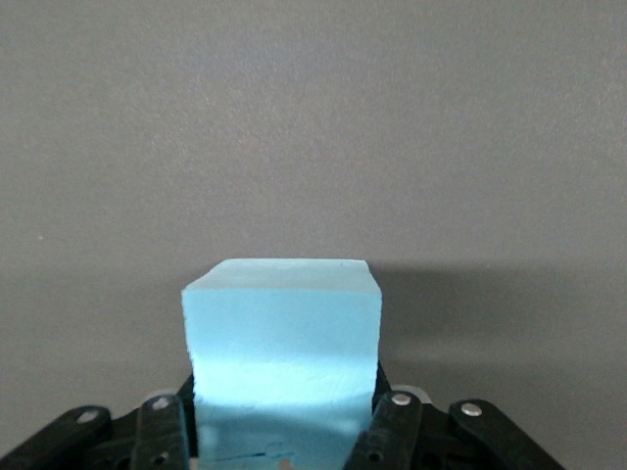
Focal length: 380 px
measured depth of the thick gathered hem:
no thick gathered hem in view
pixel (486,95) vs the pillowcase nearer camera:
no pillowcase in view
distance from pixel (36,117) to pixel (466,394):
23.0 cm
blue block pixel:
(282,324)
